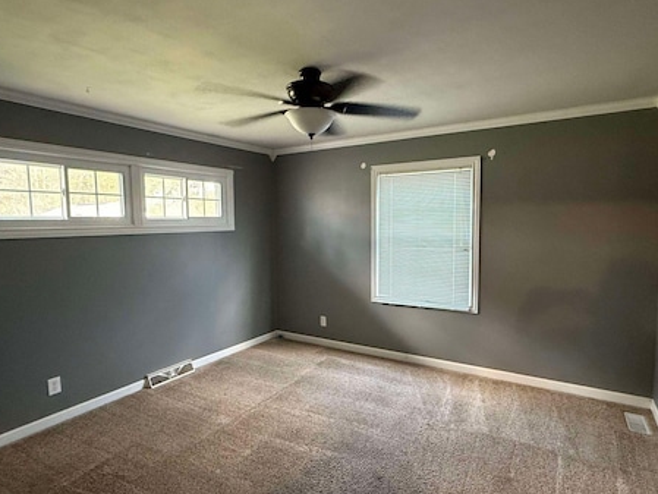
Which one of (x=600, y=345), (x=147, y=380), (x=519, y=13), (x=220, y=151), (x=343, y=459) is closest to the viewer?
(x=519, y=13)

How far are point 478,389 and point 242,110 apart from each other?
124 inches

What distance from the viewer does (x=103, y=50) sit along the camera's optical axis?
2.10m

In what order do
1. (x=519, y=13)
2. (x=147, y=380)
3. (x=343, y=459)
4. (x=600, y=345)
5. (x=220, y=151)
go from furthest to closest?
(x=220, y=151), (x=147, y=380), (x=600, y=345), (x=343, y=459), (x=519, y=13)

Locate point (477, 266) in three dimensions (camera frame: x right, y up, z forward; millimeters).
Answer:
(1435, -185, 3598)

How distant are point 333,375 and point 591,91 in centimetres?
321

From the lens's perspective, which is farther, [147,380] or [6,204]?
[147,380]

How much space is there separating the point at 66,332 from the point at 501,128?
4.01 meters

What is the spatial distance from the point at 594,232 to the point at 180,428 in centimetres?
360

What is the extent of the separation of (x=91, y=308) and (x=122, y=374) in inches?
26.0

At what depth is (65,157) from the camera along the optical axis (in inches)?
122

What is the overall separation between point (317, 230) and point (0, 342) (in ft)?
9.64

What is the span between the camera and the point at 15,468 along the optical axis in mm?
2516

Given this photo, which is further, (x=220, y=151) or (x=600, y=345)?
(x=220, y=151)

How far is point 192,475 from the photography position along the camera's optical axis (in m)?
2.37

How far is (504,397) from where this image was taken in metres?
3.20

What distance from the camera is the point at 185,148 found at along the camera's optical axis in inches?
155

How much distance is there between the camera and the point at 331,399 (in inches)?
129

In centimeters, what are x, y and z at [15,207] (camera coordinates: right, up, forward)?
(-220, 28, 287)

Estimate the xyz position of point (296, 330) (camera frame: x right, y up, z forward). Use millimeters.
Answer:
(-387, -1066, 4917)

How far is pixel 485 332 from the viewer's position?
3598 mm

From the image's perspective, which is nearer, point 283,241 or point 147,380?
point 147,380

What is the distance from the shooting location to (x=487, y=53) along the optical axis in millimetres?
2027
